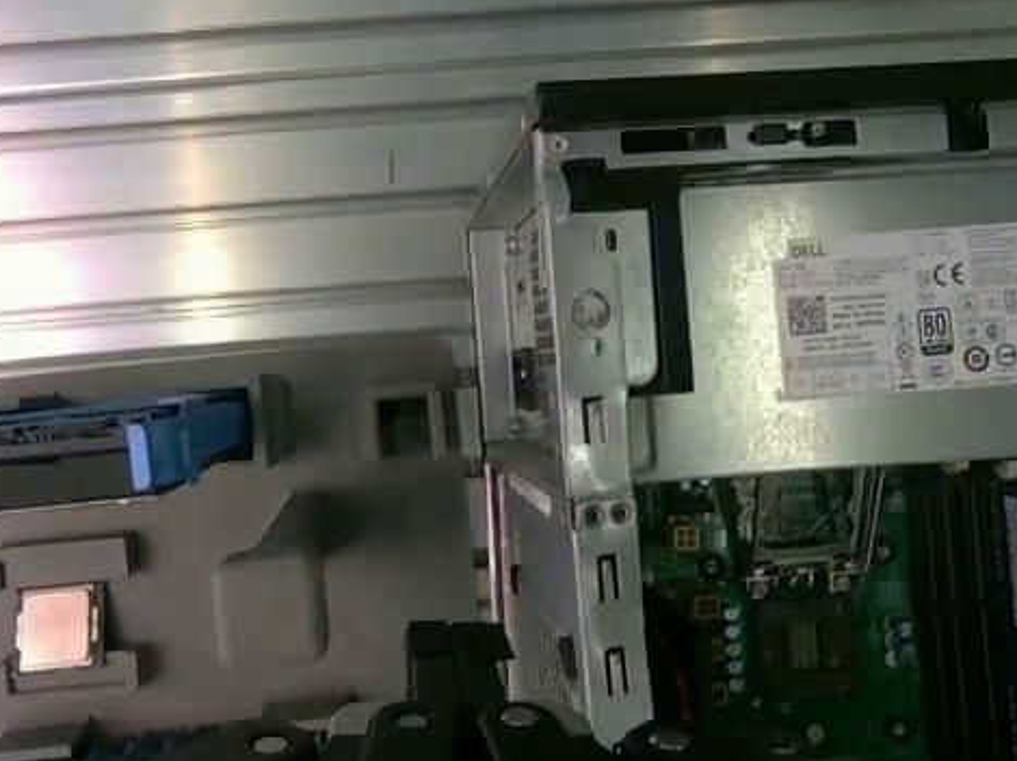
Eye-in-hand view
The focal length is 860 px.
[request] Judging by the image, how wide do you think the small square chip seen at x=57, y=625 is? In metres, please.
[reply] Around 0.035 m.
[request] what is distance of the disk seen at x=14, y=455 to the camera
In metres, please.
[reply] Around 0.221 m.
